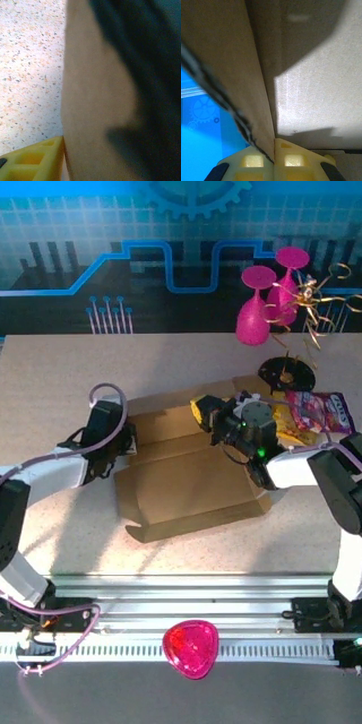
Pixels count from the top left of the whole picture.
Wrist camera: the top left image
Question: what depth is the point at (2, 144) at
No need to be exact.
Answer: 139 millimeters

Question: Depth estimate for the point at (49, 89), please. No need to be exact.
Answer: 169 millimeters

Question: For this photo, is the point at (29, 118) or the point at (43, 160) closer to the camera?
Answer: The point at (43, 160)

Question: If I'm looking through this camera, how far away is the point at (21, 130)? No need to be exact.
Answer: 147 millimeters

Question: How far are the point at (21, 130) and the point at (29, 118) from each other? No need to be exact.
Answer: 14 millimeters

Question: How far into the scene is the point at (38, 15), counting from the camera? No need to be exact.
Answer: 198 millimeters

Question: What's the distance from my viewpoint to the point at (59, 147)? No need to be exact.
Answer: 76 millimeters

